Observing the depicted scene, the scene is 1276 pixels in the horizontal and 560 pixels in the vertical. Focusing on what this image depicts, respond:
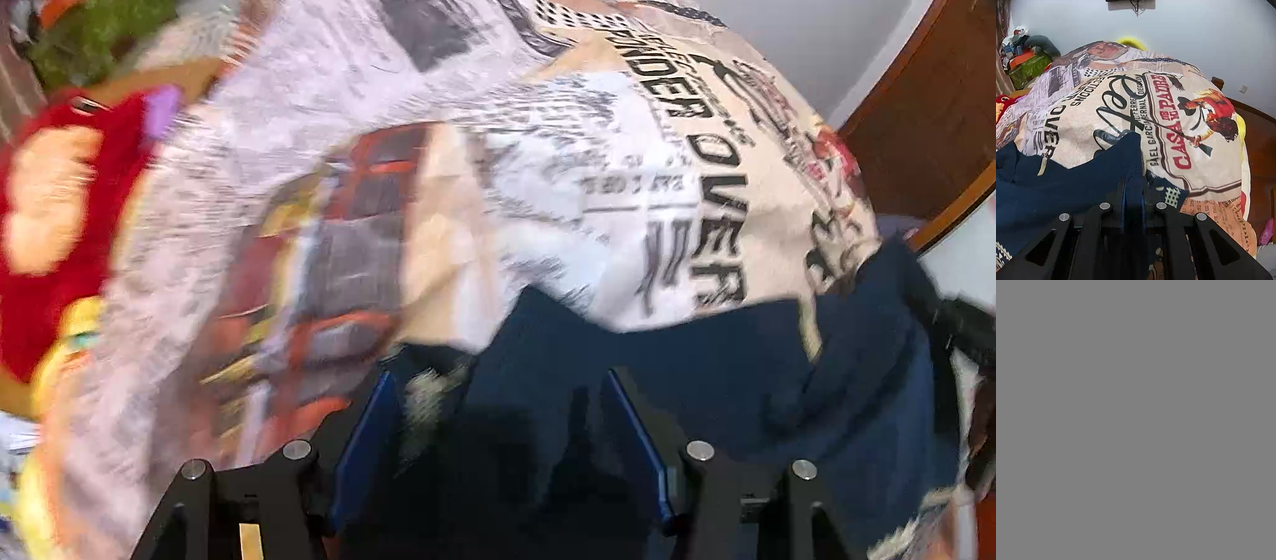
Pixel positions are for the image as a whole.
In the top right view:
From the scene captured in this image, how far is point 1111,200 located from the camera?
3.34 inches

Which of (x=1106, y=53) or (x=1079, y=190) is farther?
(x=1106, y=53)

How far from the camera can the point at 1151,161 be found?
186 mm

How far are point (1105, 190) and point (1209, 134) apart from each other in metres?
0.209

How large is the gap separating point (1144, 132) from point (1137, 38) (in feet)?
3.923

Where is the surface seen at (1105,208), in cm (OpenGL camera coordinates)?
(-1.9, -4.2, -7.3)

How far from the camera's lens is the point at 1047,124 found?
0.223 meters

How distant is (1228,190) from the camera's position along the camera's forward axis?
0.179 m

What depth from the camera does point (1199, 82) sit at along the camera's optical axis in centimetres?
31.8

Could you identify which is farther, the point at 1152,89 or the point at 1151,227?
the point at 1152,89

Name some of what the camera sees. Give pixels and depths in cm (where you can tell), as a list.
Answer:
- navy garment (1048, 193)
- green box (1026, 69)
- poster-print bedspread (1173, 129): 23.6 cm

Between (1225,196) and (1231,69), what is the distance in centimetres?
135.1

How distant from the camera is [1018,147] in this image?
26.2cm

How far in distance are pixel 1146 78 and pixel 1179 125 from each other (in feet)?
0.490

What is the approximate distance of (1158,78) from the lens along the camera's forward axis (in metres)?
0.306

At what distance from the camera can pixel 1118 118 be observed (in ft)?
0.706

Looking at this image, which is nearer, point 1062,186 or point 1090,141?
point 1062,186

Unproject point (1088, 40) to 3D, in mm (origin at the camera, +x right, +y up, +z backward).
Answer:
(-483, 1038, -1019)
